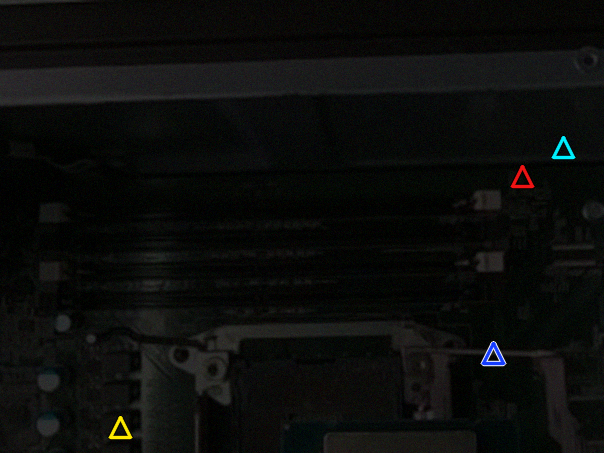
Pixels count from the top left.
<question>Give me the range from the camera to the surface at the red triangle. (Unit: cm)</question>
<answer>28.6</answer>
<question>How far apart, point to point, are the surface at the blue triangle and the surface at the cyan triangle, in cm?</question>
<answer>7.5</answer>
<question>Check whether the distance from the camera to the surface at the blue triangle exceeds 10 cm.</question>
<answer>yes</answer>
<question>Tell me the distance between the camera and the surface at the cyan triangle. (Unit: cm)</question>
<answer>25.7</answer>
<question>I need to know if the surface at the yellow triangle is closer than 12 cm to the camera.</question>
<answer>no</answer>
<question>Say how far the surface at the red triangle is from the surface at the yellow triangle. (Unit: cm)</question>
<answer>16.5</answer>
